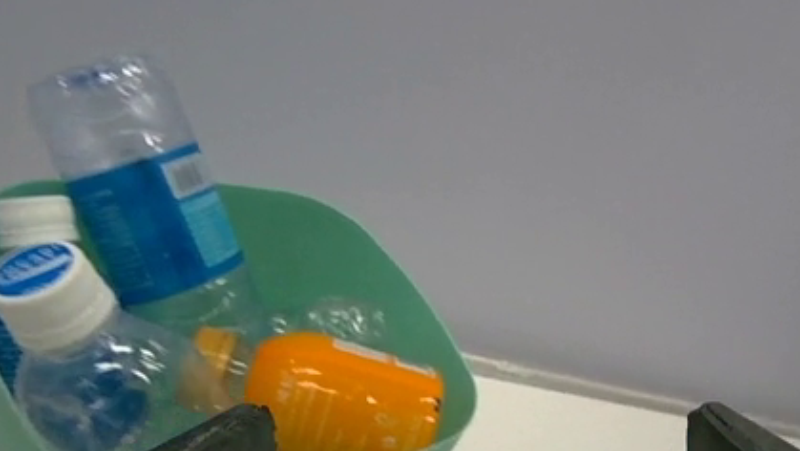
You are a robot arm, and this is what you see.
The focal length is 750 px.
What's bigger in reality, the blue-labelled bottle at (x=111, y=121) or the white cap at (x=52, y=300)?
(A) the white cap (B) the blue-labelled bottle
-> (B) the blue-labelled bottle
The white cap at (x=52, y=300) is the target. Which way does the orange bottle at (x=354, y=408) have to move in the image to reach it, right or left?
(A) right (B) left
-> (B) left
Identify the direction, left or right, in which the blue-labelled bottle at (x=111, y=121) must move to be horizontally centred in the picture.
(A) left (B) right
-> (B) right
To reach the blue-labelled bottle at (x=111, y=121) in this image, which way should the orange bottle at (x=354, y=408) go vertically?
(A) up (B) down
-> (A) up
The blue-labelled bottle at (x=111, y=121) stays put; to reach it, must the white cap at (x=52, y=300) move farther from the camera or closer to it?
(A) farther (B) closer
-> (A) farther
Look at the orange bottle at (x=354, y=408). Is the white cap at (x=52, y=300) farther from the camera than that, or closer?
(A) closer (B) farther
-> (A) closer
